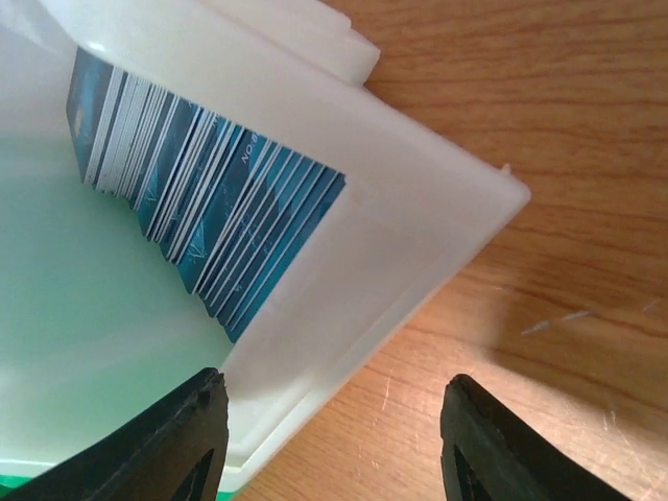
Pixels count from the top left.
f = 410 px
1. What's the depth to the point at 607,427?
9.1cm
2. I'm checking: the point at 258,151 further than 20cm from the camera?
no
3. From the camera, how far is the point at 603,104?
8.0cm
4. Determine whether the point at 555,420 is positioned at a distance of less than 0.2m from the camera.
yes
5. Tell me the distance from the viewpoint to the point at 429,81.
10.0cm
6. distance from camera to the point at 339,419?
13.9cm
